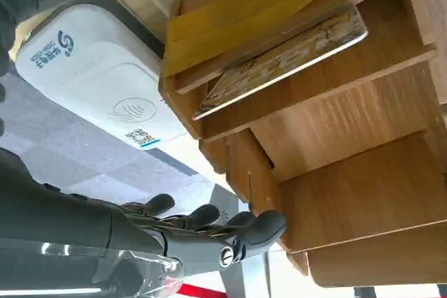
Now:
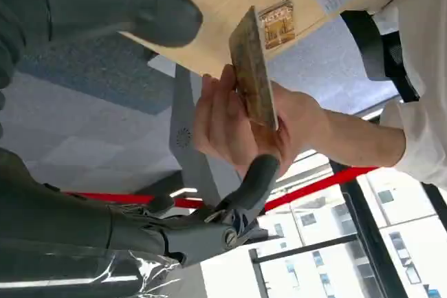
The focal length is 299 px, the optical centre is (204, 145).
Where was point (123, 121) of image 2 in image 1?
[157, 173]
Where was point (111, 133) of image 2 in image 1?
[141, 181]
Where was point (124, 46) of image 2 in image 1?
hidden
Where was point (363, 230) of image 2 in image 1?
out of view
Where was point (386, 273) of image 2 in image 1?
out of view
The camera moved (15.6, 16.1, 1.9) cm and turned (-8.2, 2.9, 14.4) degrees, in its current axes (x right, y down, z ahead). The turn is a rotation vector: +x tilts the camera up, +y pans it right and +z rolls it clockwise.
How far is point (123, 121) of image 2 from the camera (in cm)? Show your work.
Same point in image 1: (157, 173)
Lens distortion: small
Corrected for the turn = (157, 173) rotated by (8.2, -2.9, -14.4) degrees = (145, 143)
Shift in x = 145 - 123 = 22 px
Pixels from centre = 145 - 204 = -59 px
Depth = (focal length * move right - pixels from centre * move ahead) / shift = (299 * 15.6 - (-59) * 1.9) / 22 = (4664.4 - (-112.1)) / 22 = 4776.5 / 22 = 217.1 cm
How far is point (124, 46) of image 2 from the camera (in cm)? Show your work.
Same point in image 1: hidden, so can't triangulate
Depth by eye ≈ 146.2 cm
